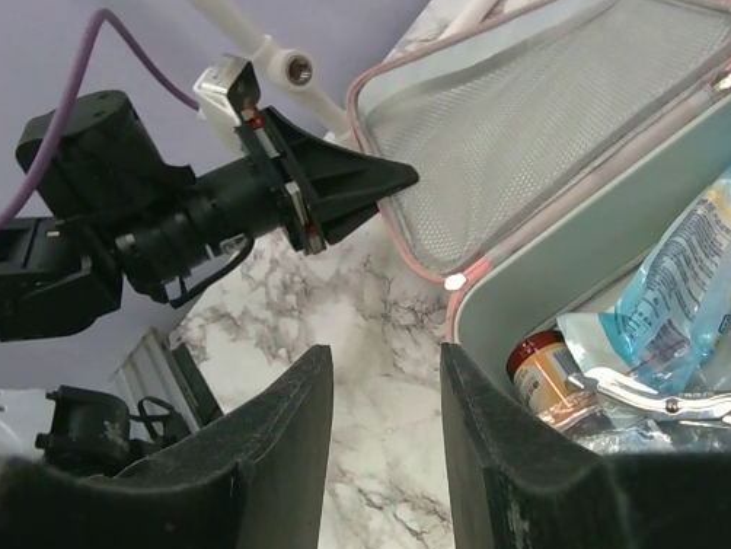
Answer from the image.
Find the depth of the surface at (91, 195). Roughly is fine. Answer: 36 centimetres
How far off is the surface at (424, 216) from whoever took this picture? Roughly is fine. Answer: 39 centimetres
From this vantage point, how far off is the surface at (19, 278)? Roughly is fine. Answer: 37 centimetres
